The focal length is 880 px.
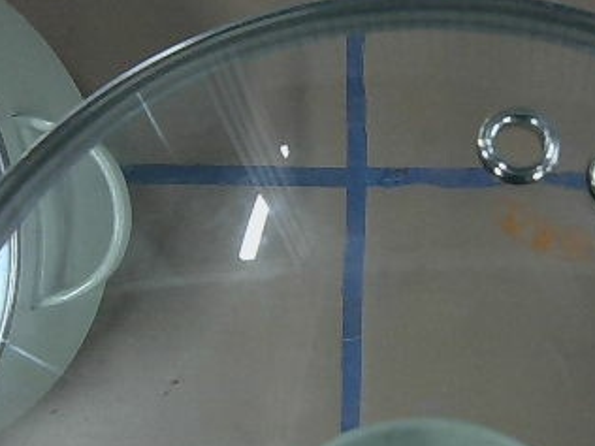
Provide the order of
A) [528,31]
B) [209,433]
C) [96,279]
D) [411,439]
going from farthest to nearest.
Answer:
1. [209,433]
2. [96,279]
3. [528,31]
4. [411,439]

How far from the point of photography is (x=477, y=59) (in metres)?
0.400

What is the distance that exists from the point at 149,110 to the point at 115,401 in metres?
0.287

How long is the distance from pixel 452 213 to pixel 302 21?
0.827ft

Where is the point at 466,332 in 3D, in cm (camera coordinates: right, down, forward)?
(8.7, 5.6, 44.7)

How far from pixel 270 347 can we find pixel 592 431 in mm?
175

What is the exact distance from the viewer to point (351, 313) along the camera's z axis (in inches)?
17.75

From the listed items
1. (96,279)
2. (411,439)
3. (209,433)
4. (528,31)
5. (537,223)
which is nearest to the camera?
(411,439)

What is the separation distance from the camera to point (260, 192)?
44.4cm

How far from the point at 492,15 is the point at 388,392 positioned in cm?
28.9

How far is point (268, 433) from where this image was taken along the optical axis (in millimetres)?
452

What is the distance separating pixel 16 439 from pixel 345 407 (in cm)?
16.8

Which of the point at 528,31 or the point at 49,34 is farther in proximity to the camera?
the point at 49,34

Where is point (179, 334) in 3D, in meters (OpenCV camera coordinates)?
(-0.061, 0.058, 0.456)

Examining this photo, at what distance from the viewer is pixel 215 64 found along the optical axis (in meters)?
0.200

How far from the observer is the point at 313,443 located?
1.478ft

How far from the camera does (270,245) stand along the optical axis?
44.8 cm

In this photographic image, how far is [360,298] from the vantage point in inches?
17.70

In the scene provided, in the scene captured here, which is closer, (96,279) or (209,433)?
(96,279)

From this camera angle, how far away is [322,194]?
0.445 meters

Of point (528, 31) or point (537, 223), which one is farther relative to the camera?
point (537, 223)

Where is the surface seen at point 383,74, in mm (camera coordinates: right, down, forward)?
(41, -71, 423)

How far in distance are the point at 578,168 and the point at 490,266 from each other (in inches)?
2.79
